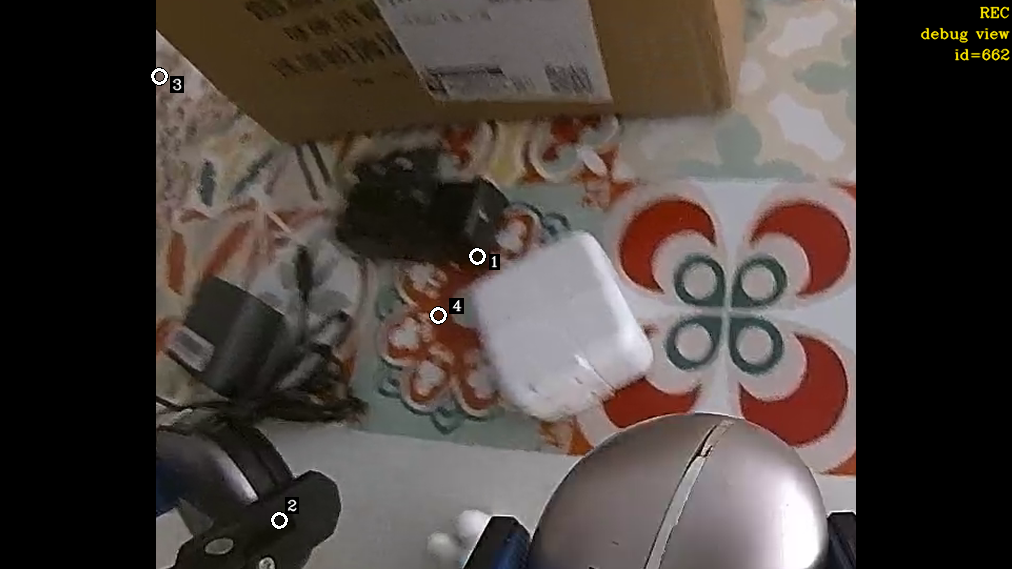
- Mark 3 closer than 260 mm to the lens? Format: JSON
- {"value": false}
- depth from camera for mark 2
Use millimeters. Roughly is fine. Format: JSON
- {"value_mm": 144}
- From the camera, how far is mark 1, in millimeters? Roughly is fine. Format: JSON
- {"value_mm": 234}
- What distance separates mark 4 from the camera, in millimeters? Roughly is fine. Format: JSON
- {"value_mm": 241}
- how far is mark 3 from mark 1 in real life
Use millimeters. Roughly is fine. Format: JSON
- {"value_mm": 418}
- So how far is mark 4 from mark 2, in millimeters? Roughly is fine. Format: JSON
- {"value_mm": 111}
